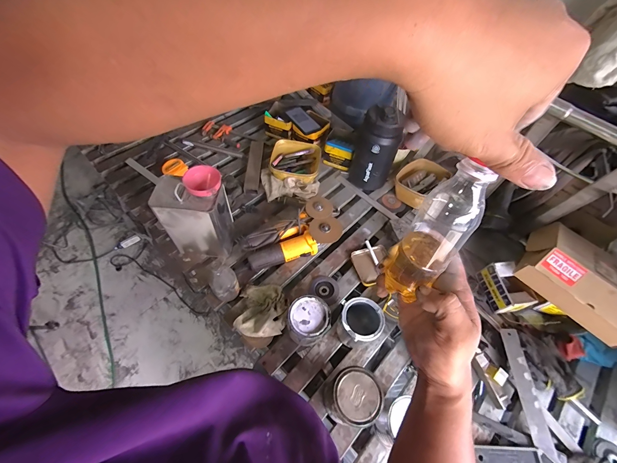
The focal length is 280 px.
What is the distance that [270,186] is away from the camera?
3.160 feet

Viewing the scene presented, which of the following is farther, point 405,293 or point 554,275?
point 554,275

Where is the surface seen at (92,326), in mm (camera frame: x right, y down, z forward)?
(-1175, 515, 1494)

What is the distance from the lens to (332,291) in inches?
31.19

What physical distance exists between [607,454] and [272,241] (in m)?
0.933

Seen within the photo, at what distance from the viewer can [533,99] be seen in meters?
0.149

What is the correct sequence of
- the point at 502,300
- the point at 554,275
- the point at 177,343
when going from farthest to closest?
the point at 177,343
the point at 502,300
the point at 554,275

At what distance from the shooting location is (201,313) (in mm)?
1576

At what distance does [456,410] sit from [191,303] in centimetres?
158.2

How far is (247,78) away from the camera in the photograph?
13.5 centimetres

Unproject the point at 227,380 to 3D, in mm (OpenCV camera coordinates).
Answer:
(-106, 196, 361)

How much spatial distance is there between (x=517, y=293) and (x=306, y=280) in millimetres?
589

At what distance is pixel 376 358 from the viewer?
0.712 m

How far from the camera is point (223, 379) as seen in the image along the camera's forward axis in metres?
0.354

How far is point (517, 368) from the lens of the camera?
0.686 meters

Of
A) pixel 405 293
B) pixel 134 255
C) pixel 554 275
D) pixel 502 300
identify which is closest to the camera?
pixel 405 293

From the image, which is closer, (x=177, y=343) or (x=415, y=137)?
(x=415, y=137)

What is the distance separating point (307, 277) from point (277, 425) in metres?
0.470

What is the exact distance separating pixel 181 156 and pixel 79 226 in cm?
126.7

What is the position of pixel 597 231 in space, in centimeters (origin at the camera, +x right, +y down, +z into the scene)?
(90.9, -0.1, 86.7)

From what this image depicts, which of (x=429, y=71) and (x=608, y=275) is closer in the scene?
(x=429, y=71)

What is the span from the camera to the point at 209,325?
60.84 inches

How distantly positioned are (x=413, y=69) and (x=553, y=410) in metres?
0.945
